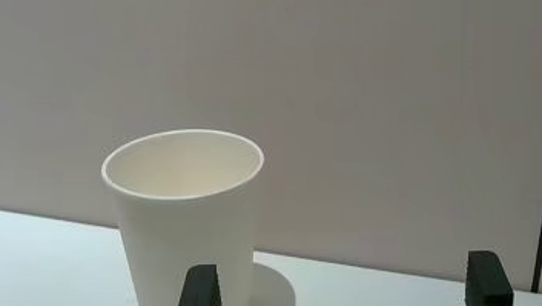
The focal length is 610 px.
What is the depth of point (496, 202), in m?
0.399
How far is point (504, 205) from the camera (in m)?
0.399
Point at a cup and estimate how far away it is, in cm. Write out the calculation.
Position in the image: (185, 228)
Edge pixels: (127, 259), (255, 227)
Apparent span = √((255 - 127)² + (259 - 227)²) = 132 px
Actual span ≈ 7.4 cm
Depth = focal length × actual span / apparent span = 610 × 7.4 / 132 = 34.2 cm
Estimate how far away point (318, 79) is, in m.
0.401
